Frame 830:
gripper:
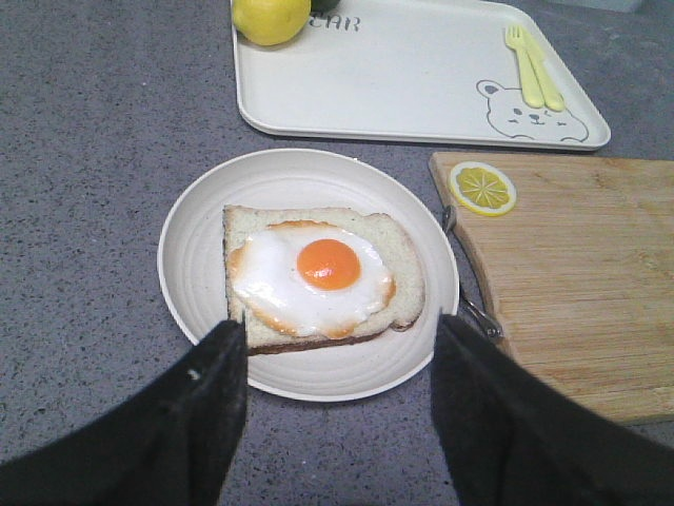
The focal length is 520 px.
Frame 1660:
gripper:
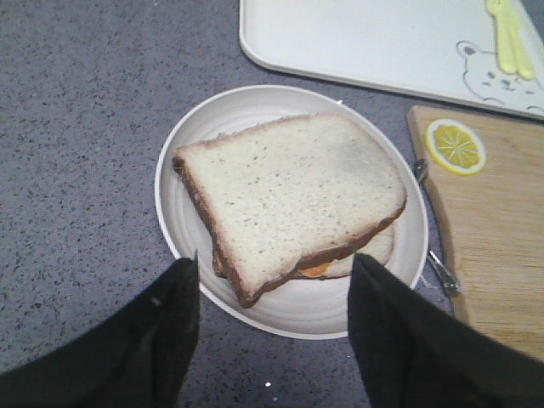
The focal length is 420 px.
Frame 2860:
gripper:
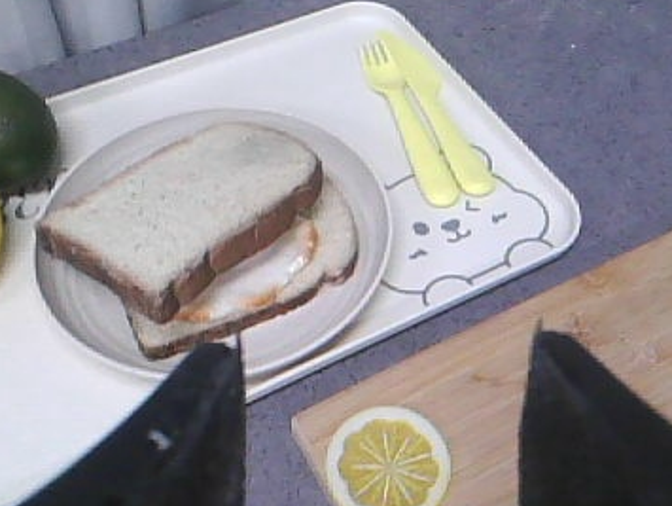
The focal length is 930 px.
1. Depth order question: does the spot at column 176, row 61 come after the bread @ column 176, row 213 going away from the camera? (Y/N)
Y.
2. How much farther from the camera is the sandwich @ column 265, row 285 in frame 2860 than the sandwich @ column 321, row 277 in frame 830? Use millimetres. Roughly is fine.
166 millimetres.
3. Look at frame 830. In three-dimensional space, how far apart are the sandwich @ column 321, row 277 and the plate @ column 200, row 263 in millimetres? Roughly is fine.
About 82 millimetres.
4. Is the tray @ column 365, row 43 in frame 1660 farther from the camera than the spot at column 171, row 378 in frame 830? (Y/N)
Y.
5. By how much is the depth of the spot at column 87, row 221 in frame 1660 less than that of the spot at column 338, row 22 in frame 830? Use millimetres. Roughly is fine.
304 millimetres.
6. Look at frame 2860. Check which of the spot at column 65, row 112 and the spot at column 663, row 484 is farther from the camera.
The spot at column 65, row 112.
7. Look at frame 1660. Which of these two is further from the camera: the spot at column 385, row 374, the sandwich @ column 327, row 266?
The sandwich @ column 327, row 266.
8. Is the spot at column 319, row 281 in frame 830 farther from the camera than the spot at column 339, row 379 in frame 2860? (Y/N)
N.
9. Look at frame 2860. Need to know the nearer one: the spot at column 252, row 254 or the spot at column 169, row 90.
The spot at column 252, row 254.
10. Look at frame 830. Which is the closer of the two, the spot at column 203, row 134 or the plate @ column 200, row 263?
The plate @ column 200, row 263.
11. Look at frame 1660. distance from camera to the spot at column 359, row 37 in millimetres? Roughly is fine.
About 442 millimetres.
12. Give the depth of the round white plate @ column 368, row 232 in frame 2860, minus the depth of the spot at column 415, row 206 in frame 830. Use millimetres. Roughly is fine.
145 millimetres.
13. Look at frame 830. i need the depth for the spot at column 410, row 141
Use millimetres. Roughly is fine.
About 471 millimetres.
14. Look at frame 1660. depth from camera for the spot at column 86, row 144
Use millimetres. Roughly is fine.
About 298 millimetres.
